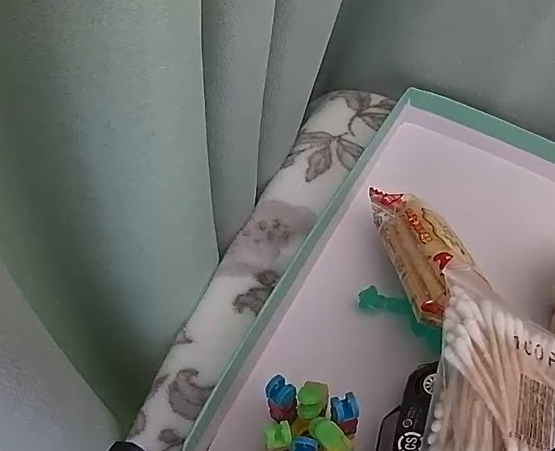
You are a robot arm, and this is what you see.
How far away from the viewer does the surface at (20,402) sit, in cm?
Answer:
Roughly 12.5 centimetres
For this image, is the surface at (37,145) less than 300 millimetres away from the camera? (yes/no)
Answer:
Yes
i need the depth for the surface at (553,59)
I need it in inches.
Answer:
Roughly 10.7 inches
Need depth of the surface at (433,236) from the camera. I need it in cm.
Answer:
Roughly 22.2 centimetres
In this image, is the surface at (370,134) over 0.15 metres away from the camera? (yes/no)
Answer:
Yes
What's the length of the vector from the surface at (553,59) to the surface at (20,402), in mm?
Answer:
Roughly 340 millimetres
